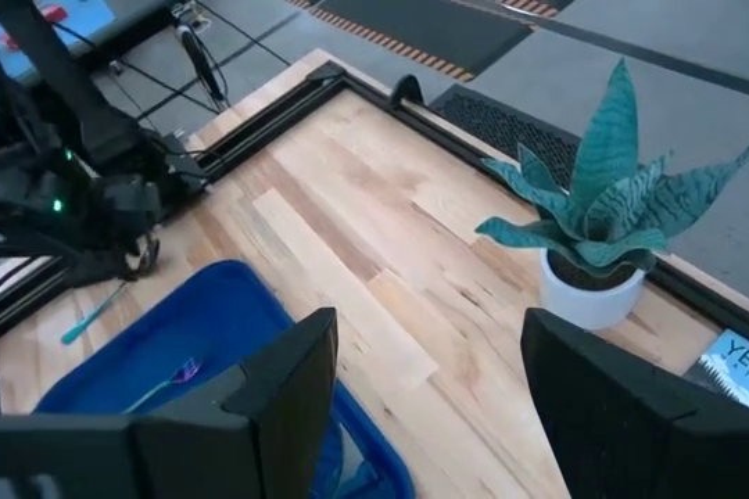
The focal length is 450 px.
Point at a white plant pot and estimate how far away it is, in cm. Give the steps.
Location: (592, 309)
Endpoints: (540, 284), (634, 303)
Span in pixels = √((634 - 540)² + (303 - 284)²) = 96 px
Physical span ≈ 9.1 cm
Distance = focal length × physical span / span in pixels = 450 × 9.1 / 96 = 42.7 cm
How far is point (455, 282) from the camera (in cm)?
55.5
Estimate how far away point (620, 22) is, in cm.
222.4
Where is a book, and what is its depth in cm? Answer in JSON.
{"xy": [737, 369], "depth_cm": 41.4}
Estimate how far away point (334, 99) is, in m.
0.85
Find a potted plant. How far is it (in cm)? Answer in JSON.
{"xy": [629, 205], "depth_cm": 36.0}
